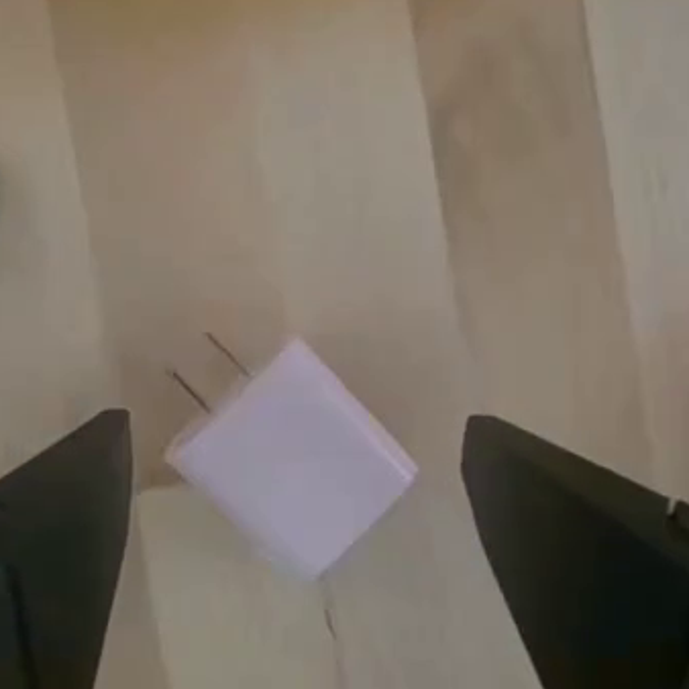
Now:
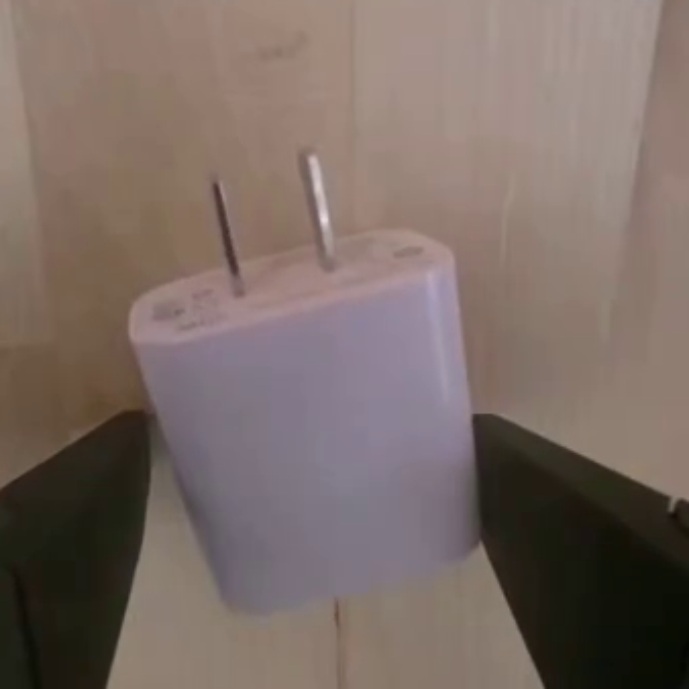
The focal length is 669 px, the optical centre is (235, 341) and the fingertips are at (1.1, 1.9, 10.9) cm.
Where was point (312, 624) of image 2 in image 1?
[310, 618]
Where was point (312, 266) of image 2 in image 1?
[240, 378]
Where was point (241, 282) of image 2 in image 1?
[209, 408]
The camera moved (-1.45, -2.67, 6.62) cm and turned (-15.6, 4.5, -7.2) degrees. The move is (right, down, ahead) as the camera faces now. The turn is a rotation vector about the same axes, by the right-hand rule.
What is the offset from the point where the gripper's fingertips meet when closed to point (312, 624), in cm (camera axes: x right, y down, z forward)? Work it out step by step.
Match in image 1: (310, 618)
Lens distortion: small
Without the rotation = (310, 618) rotated by (15.6, -4.5, 7.2) degrees = (232, 425)
Shift in y = 425 − 624 = -199 px
Pixels from centre = 425 − 341 = 84 px
Depth = (focal length × move down − pixels from centre × move ahead) / shift = (669 × (-2.67) − 84 × 6.62) / (-199) = (-1786.23 − 556.08) / (-199) = -2342.31 / (-199) = 11.8 cm
Right of the camera = (x − centre x) × depth / focal length = (312 − 235) × 11.8 / 669 = 1.4 cm
Down from the camera = (y − centre y) × depth / focal length = (624 − 341) × 11.8 / 669 = 5.0 cm
From the fingertips = (right, down, depth) − fingertips = (1.4, 5.0, 11.8) − (1.1, 1.9, 10.9) = (0.3, 3.1, 0.9) cm
Between the fingers? no
